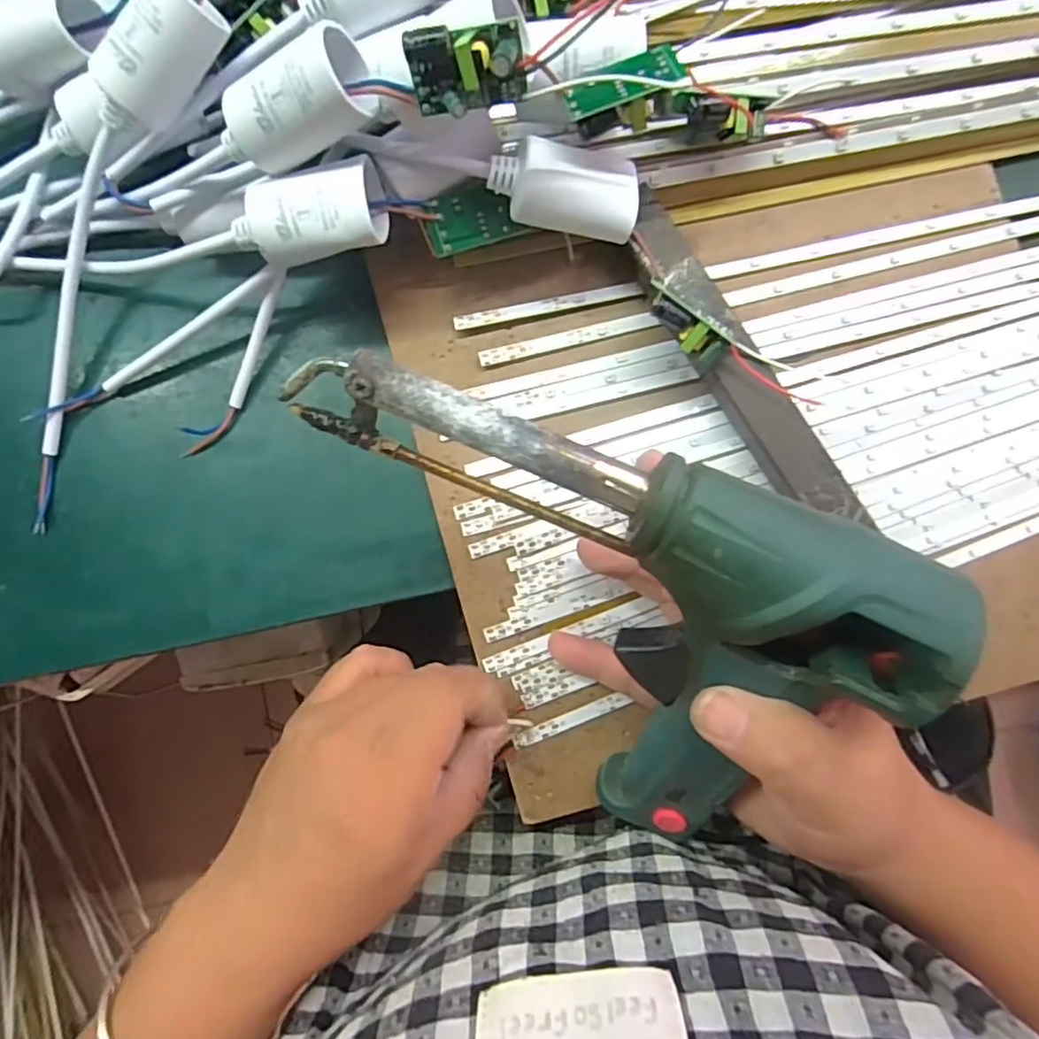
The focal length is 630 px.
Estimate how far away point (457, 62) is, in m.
0.177
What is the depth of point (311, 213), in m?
0.208
